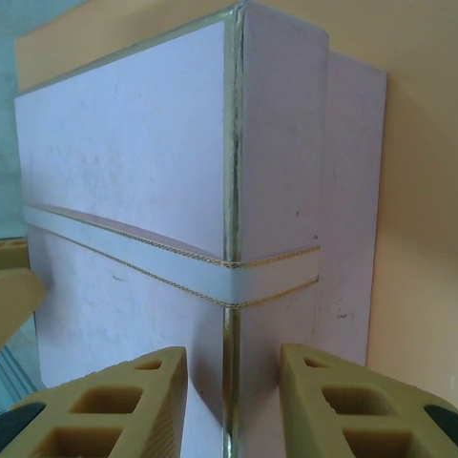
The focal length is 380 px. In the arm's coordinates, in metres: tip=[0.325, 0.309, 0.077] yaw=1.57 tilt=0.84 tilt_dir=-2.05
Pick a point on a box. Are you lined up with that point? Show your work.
Box: at (129, 162)
Where the gripper would land if lowered straight down: (234, 362)
Gap right in the image ~ -0.031 m
Gap up in the image ~ 0.050 m
Image right, in the arm's axes = (cos(yaw), sin(yaw)) = (cos(1.57), sin(1.57)) = (0.001, 1.000)
Image up, in the arm's axes = (-sin(yaw), cos(yaw)) = (-1.000, 0.001)
Move = gap right * image right + gap up * image up = -0.031 * (0.001, 1.000) + 0.050 * (-1.000, 0.001) = (-0.050, -0.031) m
New position = tip + move = (0.325, 0.309) + (-0.050, -0.031) = (0.275, 0.278) m
Length of the move = sqrt((-0.050)**2 + (-0.031)**2) = 0.059 m
Lined up (within 0.02 m)? 0.059 >= 0.02, so no
